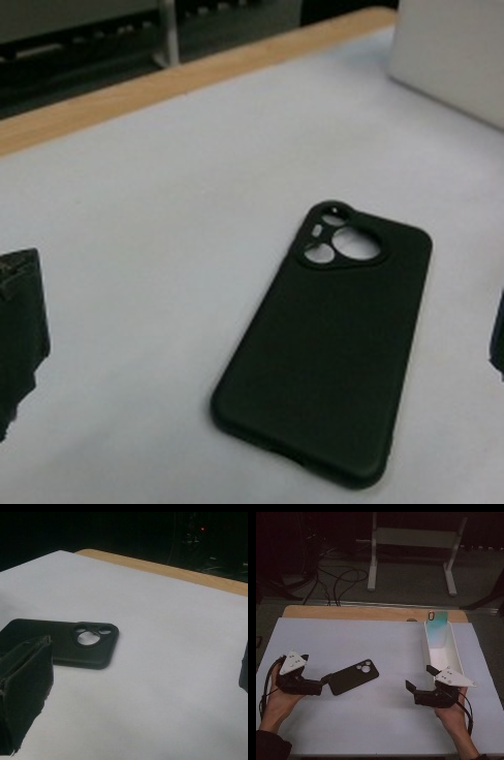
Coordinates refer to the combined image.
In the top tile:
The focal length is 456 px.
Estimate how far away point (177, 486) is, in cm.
18.4
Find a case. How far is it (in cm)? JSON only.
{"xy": [332, 339], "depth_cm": 22.2}
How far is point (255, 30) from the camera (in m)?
2.203
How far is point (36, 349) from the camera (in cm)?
8.5
